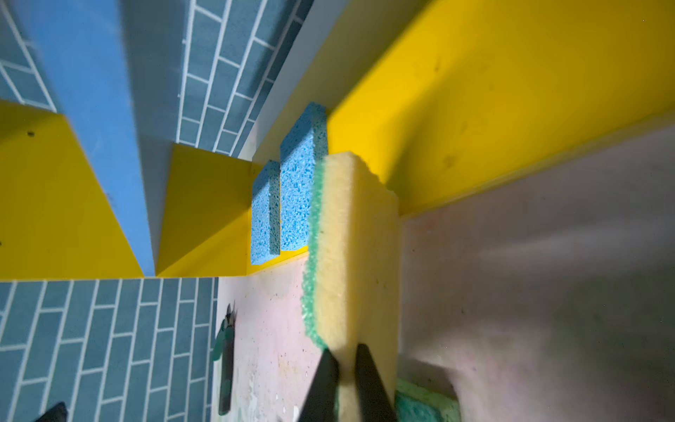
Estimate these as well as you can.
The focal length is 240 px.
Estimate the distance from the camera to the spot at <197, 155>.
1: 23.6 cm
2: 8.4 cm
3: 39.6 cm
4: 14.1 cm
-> 3: 39.6 cm
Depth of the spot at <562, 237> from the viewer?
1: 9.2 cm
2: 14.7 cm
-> 1: 9.2 cm
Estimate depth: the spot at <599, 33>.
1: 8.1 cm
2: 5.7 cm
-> 1: 8.1 cm
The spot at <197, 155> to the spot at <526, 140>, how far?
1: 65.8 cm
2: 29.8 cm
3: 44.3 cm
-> 3: 44.3 cm
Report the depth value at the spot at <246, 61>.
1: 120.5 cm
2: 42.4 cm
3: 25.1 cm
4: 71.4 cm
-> 2: 42.4 cm
